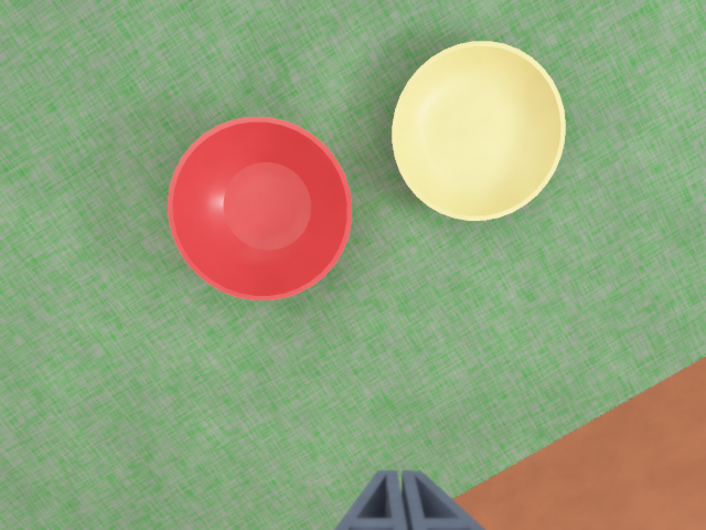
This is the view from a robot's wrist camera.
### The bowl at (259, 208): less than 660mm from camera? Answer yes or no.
Yes.

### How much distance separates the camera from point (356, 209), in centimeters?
Roughly 37.9cm.

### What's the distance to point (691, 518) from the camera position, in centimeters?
Roughly 61.5cm.

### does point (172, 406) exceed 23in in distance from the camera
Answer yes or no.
No.

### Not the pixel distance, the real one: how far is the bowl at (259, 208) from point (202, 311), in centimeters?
Roughly 8.6cm.

